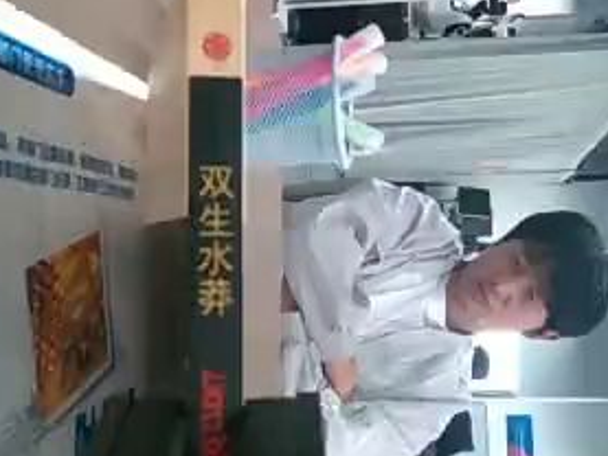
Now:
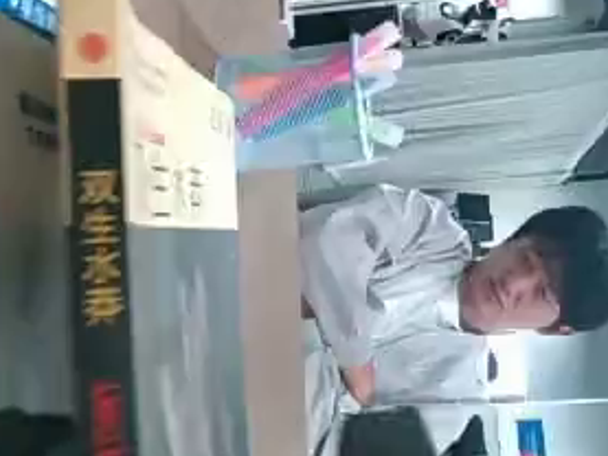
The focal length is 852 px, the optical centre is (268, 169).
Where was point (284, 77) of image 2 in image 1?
[264, 77]
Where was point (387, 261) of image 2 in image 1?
[375, 258]
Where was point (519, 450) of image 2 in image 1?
[507, 446]
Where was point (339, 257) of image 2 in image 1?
[326, 252]
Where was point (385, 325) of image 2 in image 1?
[370, 321]
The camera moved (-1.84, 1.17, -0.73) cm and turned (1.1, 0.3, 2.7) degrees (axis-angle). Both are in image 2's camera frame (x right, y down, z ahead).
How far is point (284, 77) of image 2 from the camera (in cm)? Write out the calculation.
Same point in image 1: (264, 77)
Lens distortion: small
Without the rotation = (264, 77) rotated by (-1.1, -0.3, -2.7) degrees = (256, 94)
Parallax in x = 256 − 284 = -28 px
Pixels from centre = 256 − 268 = -12 px
Depth = (focal length × move right − pixels from centre × move ahead) ÷ parallax = (852 × (-1.84) − (-12) × (-0.73)) ÷ (-28) = (-1567.68 − 8.76) ÷ (-28) = -1576.44 ÷ (-28) = 56.3 cm
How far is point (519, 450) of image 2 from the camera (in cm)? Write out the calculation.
Same point in image 1: (507, 446)
Lens distortion: small
Without the rotation = (507, 446) rotated by (-1.1, -0.3, -2.7) degrees = (517, 452)
Parallax in x = 517 − 519 = -2 px, too small to triangulate
Estimated depth ≈ 623.2 cm
